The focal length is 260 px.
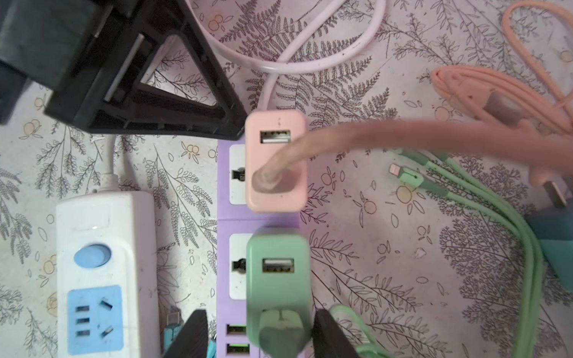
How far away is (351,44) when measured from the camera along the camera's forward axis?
0.646 feet

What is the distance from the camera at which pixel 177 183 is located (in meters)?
0.178

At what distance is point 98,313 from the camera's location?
0.138 metres

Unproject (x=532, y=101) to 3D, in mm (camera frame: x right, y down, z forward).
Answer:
(159, -48, 186)

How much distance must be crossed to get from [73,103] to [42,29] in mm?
31

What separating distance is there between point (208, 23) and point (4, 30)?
0.517ft

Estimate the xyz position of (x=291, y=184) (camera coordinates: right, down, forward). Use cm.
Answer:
(0.1, 0.2, 10.3)

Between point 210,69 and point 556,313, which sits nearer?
point 210,69

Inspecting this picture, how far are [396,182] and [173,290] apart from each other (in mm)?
168

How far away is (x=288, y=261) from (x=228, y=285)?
2.35 inches

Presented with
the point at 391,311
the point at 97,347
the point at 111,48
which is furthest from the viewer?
the point at 391,311

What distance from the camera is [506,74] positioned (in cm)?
19.9

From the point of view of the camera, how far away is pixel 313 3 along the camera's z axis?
0.200 meters

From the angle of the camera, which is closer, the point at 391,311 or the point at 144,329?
the point at 144,329

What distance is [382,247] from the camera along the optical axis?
0.180 meters

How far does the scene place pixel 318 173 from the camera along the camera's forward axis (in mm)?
184

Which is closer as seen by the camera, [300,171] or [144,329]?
[300,171]

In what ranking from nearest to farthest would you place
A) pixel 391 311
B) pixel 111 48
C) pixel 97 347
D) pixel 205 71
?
1. pixel 111 48
2. pixel 205 71
3. pixel 97 347
4. pixel 391 311

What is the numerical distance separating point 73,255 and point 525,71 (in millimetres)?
321

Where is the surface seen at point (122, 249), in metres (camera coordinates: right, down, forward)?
(-0.098, 0.039, 0.143)

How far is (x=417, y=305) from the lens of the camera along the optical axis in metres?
0.176

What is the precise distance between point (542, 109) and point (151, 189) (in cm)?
26.8

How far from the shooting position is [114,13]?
7.9 centimetres
